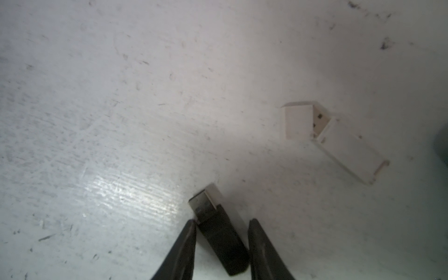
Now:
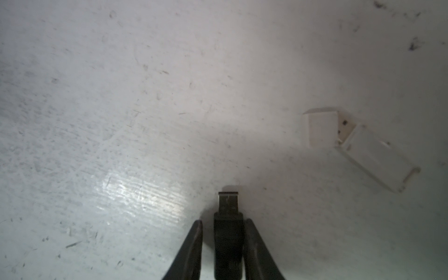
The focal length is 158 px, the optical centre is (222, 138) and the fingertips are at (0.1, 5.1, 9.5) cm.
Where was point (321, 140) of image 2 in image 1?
[297, 132]
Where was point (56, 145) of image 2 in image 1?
[30, 133]
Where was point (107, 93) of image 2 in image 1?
[85, 81]
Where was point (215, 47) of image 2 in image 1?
[196, 40]
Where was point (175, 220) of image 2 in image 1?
[153, 212]
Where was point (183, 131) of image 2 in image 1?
[162, 122]
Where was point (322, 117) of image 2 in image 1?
[298, 110]
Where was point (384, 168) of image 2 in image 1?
[356, 160]
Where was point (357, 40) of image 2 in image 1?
[333, 38]
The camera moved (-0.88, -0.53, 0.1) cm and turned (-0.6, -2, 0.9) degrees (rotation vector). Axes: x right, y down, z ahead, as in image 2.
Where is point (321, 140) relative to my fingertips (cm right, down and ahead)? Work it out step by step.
Same point in image 1: (297, 132)
Lens distortion: small
Without the rotation = (297, 132) rotated by (0.6, 2, -0.9) degrees = (304, 129)
Shift in x = 304 - 321 = -17 px
Pixels from centre = 304 - 222 = 82 px
Depth = (focal length * move right - pixels from centre * move ahead) / shift = (158 * (-0.88) - 82 * 0.1) / (-17) = (-139.04 - 8.2) / (-17) = -147.24 / (-17) = 8.7 cm
Right of the camera = (x - centre x) * depth / focal length = (321 - 222) * 8.7 / 158 = 5.5 cm
Down from the camera = (y - centre y) * depth / focal length = (140 - 138) * 8.7 / 158 = 0.1 cm
Offset = (right, down, depth) - fingertips = (5.5, 0.1, 8.7) - (0.1, 5.1, 9.5) = (5.4, -5.0, -0.8) cm
Between the fingers? no
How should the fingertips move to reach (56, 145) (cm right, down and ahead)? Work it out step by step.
Same point in image 1: (30, 133)
Lens distortion: small
Without the rotation = (30, 133) rotated by (0.6, 2, -0.9) degrees = (43, 134)
Shift in x = 43 - 56 = -13 px
Pixels from centre = 43 - 222 = -179 px
Depth = (focal length * move right - pixels from centre * move ahead) / shift = (158 * (-0.88) - (-179) * 0.1) / (-13) = (-139.04 - (-17.9)) / (-13) = -121.14 / (-13) = 9.3 cm
Right of the camera = (x - centre x) * depth / focal length = (56 - 222) * 9.3 / 158 = -9.8 cm
Down from the camera = (y - centre y) * depth / focal length = (145 - 138) * 9.3 / 158 = 0.4 cm
Offset = (right, down, depth) - fingertips = (-9.8, 0.4, 9.3) - (0.1, 5.1, 9.5) = (-9.9, -4.7, -0.2) cm
Between the fingers? no
